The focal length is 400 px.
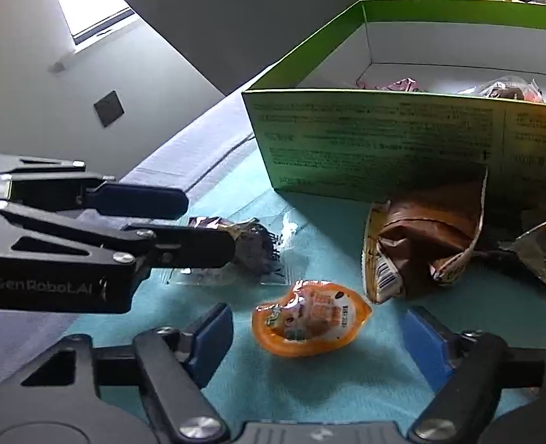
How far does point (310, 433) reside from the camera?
0.182ft

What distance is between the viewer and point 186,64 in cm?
133.9

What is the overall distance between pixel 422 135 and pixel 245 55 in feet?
2.528

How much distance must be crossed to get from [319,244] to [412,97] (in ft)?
0.298

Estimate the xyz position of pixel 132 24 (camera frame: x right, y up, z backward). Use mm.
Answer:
(-463, 619, -1113)

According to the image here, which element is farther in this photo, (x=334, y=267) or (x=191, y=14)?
(x=191, y=14)

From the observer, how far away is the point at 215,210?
0.861ft

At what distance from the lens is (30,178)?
0.566ft

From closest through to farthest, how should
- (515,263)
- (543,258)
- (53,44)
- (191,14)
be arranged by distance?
(543,258) → (515,263) → (191,14) → (53,44)

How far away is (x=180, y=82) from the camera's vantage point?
52.82 inches

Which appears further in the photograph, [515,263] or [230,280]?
[230,280]

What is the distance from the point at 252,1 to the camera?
26.46 inches

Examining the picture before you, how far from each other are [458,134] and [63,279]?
0.172m

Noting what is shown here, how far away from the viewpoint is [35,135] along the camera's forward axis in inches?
37.73

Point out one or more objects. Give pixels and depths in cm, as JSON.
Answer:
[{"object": "orange jelly cup", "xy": [310, 324], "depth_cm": 14.0}]

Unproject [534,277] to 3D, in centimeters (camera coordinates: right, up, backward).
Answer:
(11.9, -2.6, -15.6)

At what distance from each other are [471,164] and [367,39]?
23.8 centimetres

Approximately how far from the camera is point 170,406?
0.065 m
